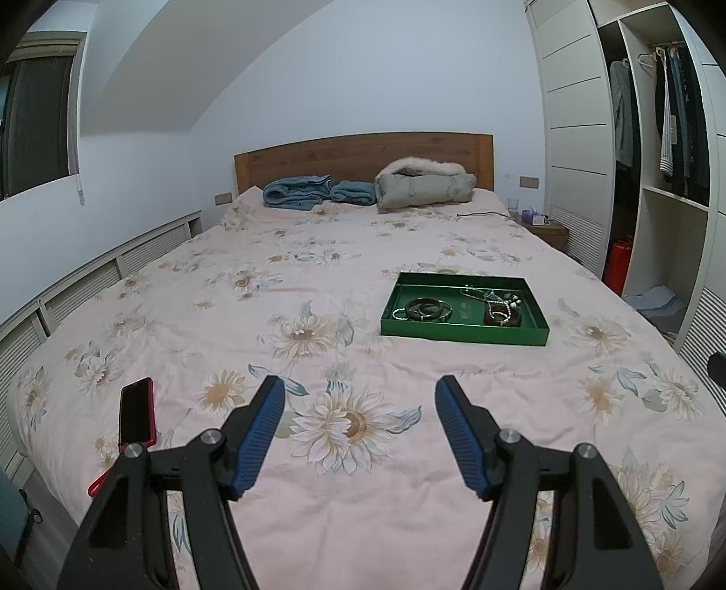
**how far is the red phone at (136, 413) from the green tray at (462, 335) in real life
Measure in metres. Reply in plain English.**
Straight-line distance, the green tray at (462, 335) to the red phone at (136, 413): 0.56 meters.

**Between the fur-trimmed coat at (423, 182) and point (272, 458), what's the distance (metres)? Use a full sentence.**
A straight line from the fur-trimmed coat at (423, 182) to point (272, 458) would be 1.45 meters long.

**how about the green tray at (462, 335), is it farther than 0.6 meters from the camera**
no

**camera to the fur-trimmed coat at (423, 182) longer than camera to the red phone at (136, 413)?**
yes

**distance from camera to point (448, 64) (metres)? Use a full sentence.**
Point (448, 64) has a depth from the camera of 1.47 meters.

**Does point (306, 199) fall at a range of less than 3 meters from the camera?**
yes

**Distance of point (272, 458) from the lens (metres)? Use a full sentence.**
The z-distance from the camera to point (272, 458) is 0.28 meters.

